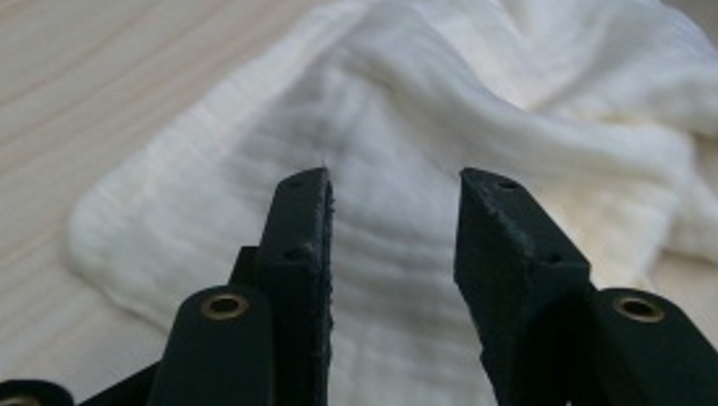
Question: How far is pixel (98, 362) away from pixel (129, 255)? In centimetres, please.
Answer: approximately 3.0 centimetres

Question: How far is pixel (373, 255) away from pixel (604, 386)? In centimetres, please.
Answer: approximately 8.6 centimetres

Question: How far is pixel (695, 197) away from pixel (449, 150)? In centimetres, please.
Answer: approximately 7.9 centimetres

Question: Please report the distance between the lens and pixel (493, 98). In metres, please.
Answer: approximately 0.137 metres

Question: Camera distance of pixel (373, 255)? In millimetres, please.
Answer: approximately 148 millimetres

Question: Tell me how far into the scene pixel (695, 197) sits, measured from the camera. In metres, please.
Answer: approximately 0.166 metres

